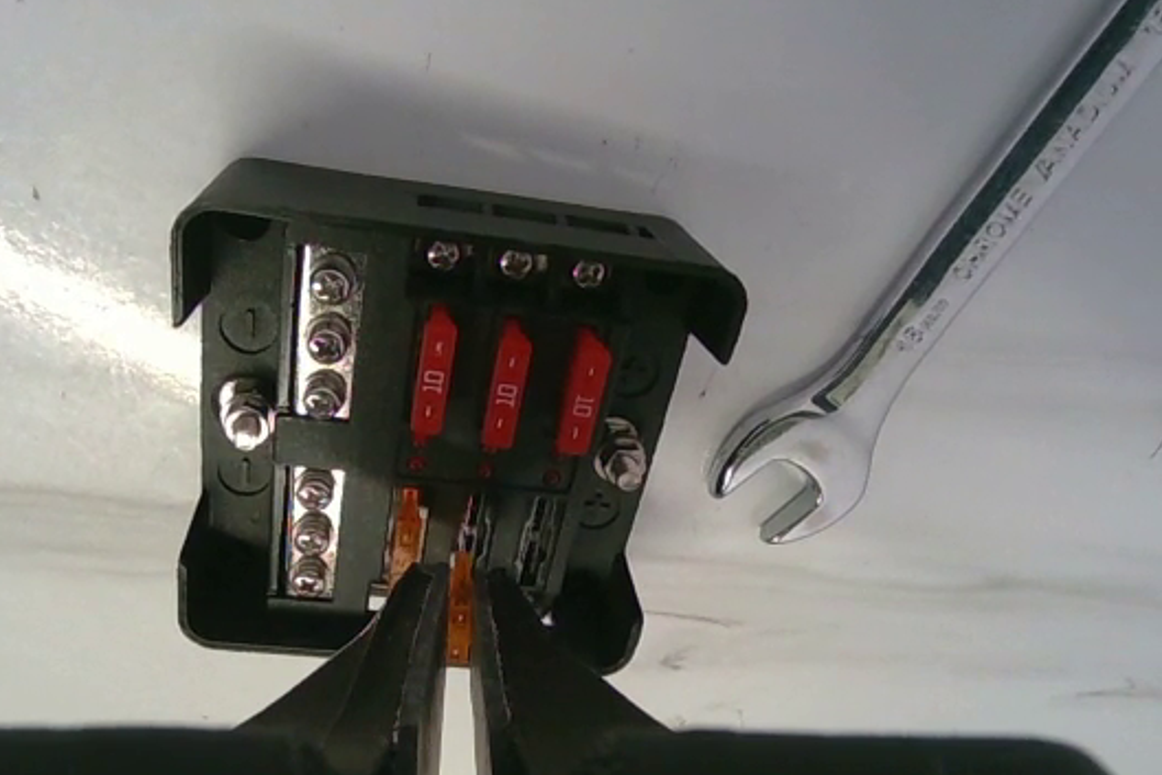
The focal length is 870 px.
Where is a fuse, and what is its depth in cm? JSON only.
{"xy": [587, 376], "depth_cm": 14.0}
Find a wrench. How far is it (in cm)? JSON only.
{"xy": [822, 429], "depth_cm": 18.1}
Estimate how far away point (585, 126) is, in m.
0.15
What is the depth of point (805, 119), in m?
0.15
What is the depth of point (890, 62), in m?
0.15
